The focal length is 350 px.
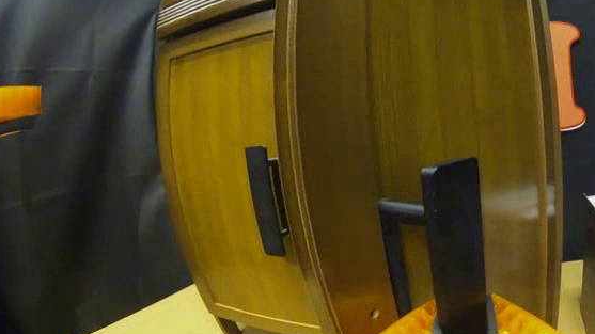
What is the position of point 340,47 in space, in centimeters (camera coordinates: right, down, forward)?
(1.6, -5.9, 14.2)

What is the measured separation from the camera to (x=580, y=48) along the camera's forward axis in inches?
21.93

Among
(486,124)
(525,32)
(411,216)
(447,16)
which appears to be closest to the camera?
(411,216)

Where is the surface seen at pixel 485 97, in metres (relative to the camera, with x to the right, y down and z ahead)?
(0.128, -0.055, 0.205)

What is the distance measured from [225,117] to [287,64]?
33.9 centimetres

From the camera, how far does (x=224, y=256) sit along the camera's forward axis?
1.704 feet

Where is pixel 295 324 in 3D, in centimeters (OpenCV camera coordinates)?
(-2.8, 26.4, 47.4)

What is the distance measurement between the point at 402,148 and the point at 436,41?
8.0 cm

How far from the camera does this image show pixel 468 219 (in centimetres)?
11.8

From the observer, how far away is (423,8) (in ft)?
0.555

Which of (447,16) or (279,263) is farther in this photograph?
(279,263)

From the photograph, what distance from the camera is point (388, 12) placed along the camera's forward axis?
155 mm

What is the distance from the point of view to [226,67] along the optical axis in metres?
0.445

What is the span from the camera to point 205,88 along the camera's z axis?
1.542 ft

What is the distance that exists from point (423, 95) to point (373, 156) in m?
0.053

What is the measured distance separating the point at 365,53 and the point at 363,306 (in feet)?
0.450

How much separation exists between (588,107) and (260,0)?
0.761 meters

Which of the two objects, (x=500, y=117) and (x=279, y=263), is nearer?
(x=500, y=117)

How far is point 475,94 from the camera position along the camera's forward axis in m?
0.199

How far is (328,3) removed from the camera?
135mm

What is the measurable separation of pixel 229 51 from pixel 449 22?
0.328 m

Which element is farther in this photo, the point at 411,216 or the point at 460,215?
the point at 411,216

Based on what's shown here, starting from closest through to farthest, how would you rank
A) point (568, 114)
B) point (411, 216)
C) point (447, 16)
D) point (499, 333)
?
point (499, 333)
point (411, 216)
point (447, 16)
point (568, 114)
